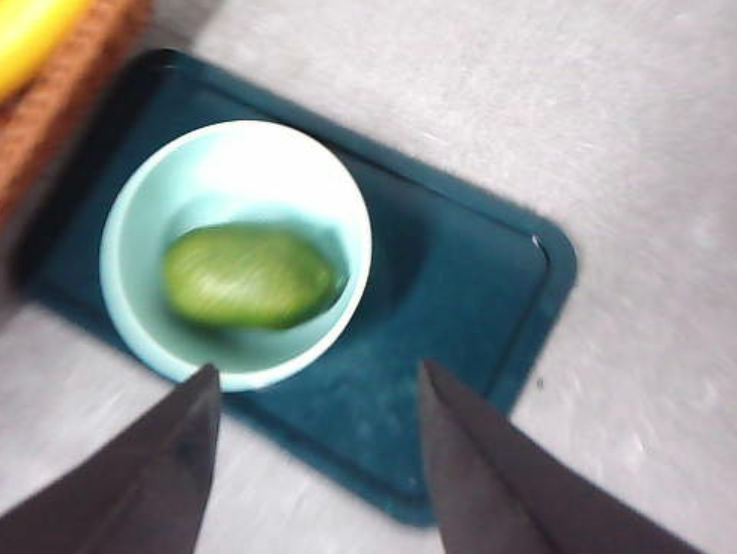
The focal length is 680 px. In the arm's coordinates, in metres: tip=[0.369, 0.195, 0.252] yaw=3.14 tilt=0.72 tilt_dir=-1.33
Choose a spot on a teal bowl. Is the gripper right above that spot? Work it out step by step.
Teal bowl: pixel (224, 172)
Where the gripper would land: (405, 426)
Error right in the picture ≈ -0.083 m
Error up in the picture ≈ 0.120 m
Picture right, in the arm's axes = (cos(yaw), sin(yaw)) = (cos(3.14), sin(3.14)) = (-1.000, 0.002)
Picture up, in the arm's axes = (-sin(yaw), cos(yaw)) = (-0.002, -1.000)
Move = error right × picture right + error up × picture up = -0.083 × (-1.000, 0.002) + 0.120 × (-0.002, -1.000) = (0.083, -0.120) m
New position = tip + move = (0.369, 0.195) + (0.083, -0.120) = (0.452, 0.075) m
Length of the move = √(0.083² + (-0.120)²) = 0.146 m
Lined up (within 0.02 m)? 0.146 ≥ 0.02, so no
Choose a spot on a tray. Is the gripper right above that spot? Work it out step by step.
Tray: pixel (473, 273)
Where the gripper would land: (405, 426)
Error right in the picture ≈ 0.037 m
Error up in the picture ≈ 0.073 m
Picture right, in the arm's axes = (cos(yaw), sin(yaw)) = (cos(3.14), sin(3.14)) = (-1.000, 0.002)
Picture up, in the arm's axes = (-sin(yaw), cos(yaw)) = (-0.002, -1.000)
Move = error right × picture right + error up × picture up = 0.037 × (-1.000, 0.002) + 0.073 × (-0.002, -1.000) = (-0.037, -0.073) m
New position = tip + move = (0.369, 0.195) + (-0.037, -0.073) = (0.332, 0.122) m
Length of the move = √((-0.037)² + (-0.073)²) = 0.082 m
Lined up (within 0.02 m)? 0.082 ≥ 0.02, so no
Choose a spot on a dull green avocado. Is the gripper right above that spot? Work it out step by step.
Dull green avocado: pixel (232, 276)
Where the gripper would land: (405, 426)
Error right in the picture ≈ -0.070 m
Error up in the picture ≈ 0.062 m
Picture right, in the arm's axes = (cos(yaw), sin(yaw)) = (cos(3.14), sin(3.14)) = (-1.000, 0.002)
Picture up, in the arm's axes = (-sin(yaw), cos(yaw)) = (-0.002, -1.000)
Move = error right × picture right + error up × picture up = -0.070 × (-1.000, 0.002) + 0.062 × (-0.002, -1.000) = (0.070, -0.062) m
New position = tip + move = (0.369, 0.195) + (0.070, -0.062) = (0.439, 0.133) m
Length of the move = √(0.070² + (-0.062)²) = 0.094 m
Lined up (within 0.02 m)? 0.094 ≥ 0.02, so no
